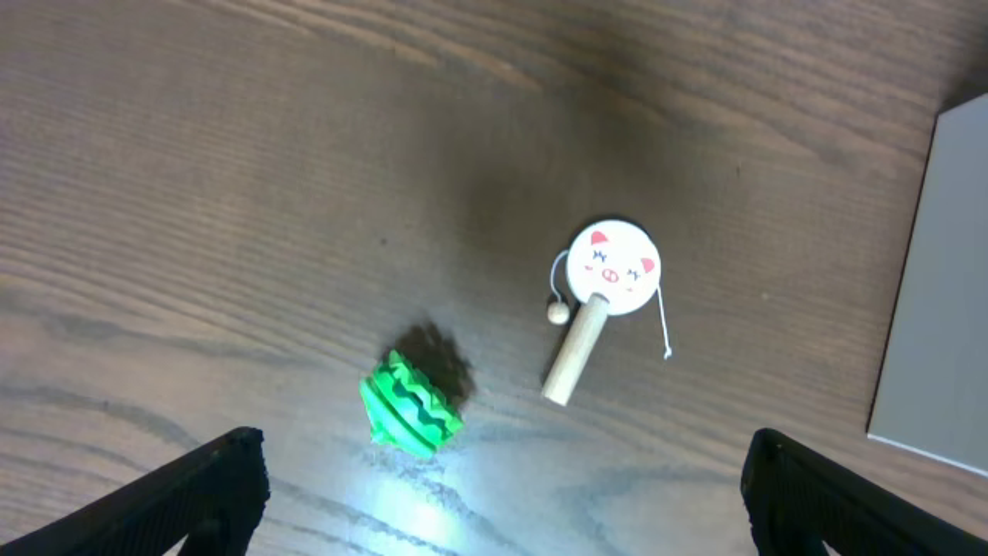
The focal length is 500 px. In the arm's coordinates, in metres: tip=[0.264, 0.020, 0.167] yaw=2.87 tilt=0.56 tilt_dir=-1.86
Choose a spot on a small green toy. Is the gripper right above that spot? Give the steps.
Small green toy: at (417, 423)
Going straight down, the gripper lands at: (492, 374)
Error right in the image ≈ -0.033 m
Error up in the image ≈ -0.019 m
Image right, in the arm's axes = (cos(yaw), sin(yaw)) = (cos(2.87), sin(2.87)) = (-0.963, 0.268)
Image up, in the arm's axes = (-sin(yaw), cos(yaw)) = (-0.268, -0.963)
Move = error right × image right + error up × image up = -0.033 × (-0.963, 0.268) + (-0.019) × (-0.268, -0.963) = (0.037, 0.009) m
New position = tip + move = (0.264, 0.020) + (0.037, 0.009) = (0.301, 0.029) m
Length of the move = √(0.037² + 0.009²) = 0.038 m
Lined up (within 0.02 m)? 0.038 ≥ 0.02, so no
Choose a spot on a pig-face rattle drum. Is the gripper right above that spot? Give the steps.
Pig-face rattle drum: at (612, 254)
Going straight down, the gripper lands at: (492, 374)
Error right in the image ≈ 0.064 m
Error up in the image ≈ 0.066 m
Image right, in the arm's axes = (cos(yaw), sin(yaw)) = (cos(2.87), sin(2.87)) = (-0.963, 0.268)
Image up, in the arm's axes = (-sin(yaw), cos(yaw)) = (-0.268, -0.963)
Move = error right × image right + error up × image up = 0.064 × (-0.963, 0.268) + 0.066 × (-0.268, -0.963) = (-0.079, -0.046) m
New position = tip + move = (0.264, 0.020) + (-0.079, -0.046) = (0.185, -0.026) m
Length of the move = √((-0.079)² + (-0.046)²) = 0.091 m
Lined up (within 0.02 m)? 0.091 ≥ 0.02, so no
